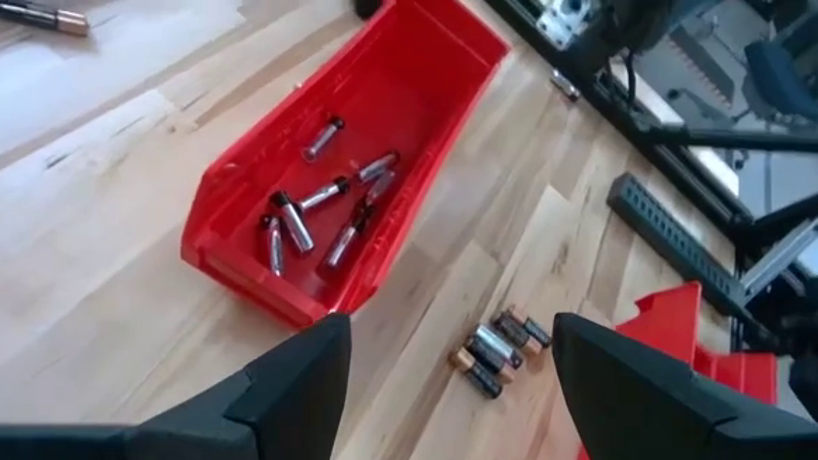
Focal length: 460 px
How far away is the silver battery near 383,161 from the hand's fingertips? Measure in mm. roughly 297 millimetres
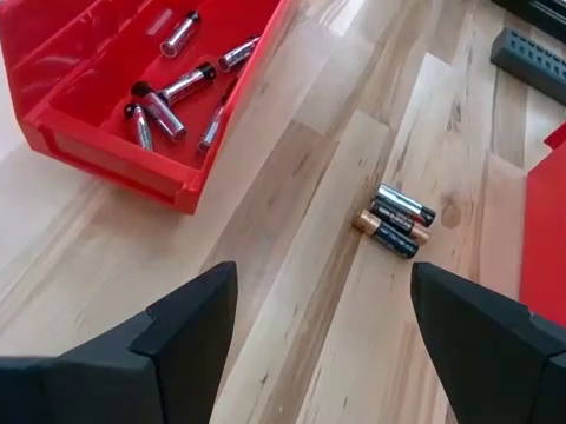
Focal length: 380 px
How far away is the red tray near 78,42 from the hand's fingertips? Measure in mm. roughly 193 millimetres
